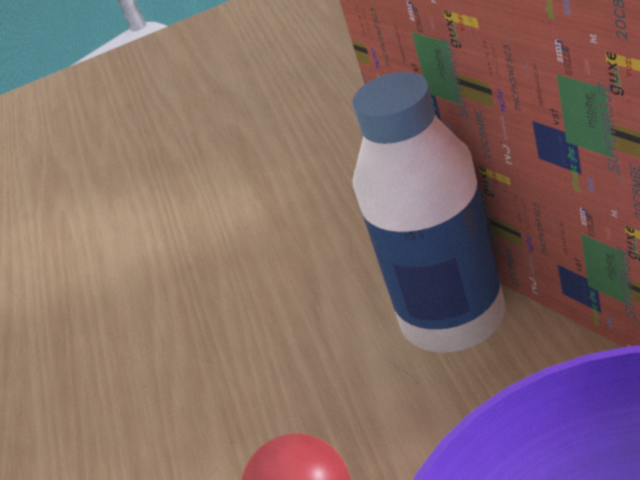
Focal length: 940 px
> How far into the scene is the point at (578, 110), counting from the camera?
Roughly 32.6 cm from the viewpoint.
> How far is the point at (578, 110) from the bottle at (425, 217)?
7.5 cm
> I'd like the distance from the camera to the bottle at (425, 217).
About 37.1 cm from the camera.
> Estimate how far from the lens the point at (284, 254) is.
About 50.7 cm from the camera.
> Of the two, the point at (334, 467) and the point at (158, 2), which is closest to the camera?
The point at (334, 467) sits closer.
> Quick one: depth of the point at (544, 105)?
Approximately 33.9 cm.
> I want to know how far the point at (532, 78) is from the camera.
Roughly 33.5 cm.
